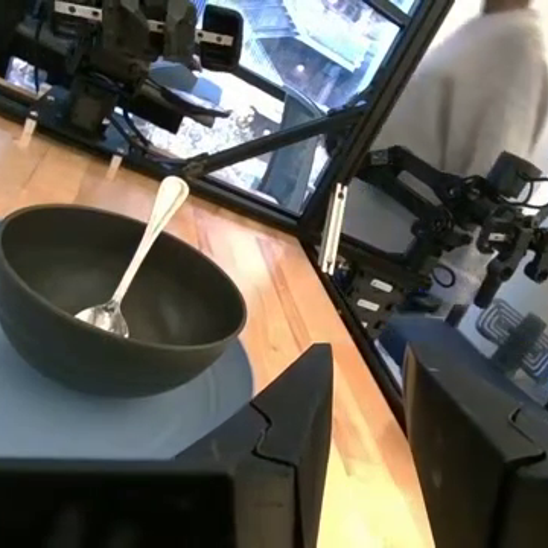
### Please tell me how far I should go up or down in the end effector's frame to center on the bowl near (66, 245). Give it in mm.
33 mm down

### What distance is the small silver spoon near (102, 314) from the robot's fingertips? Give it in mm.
252 mm

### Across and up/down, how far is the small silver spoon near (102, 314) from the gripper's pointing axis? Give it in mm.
152 mm to the left, 72 mm down

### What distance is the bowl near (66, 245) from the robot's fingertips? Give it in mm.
279 mm

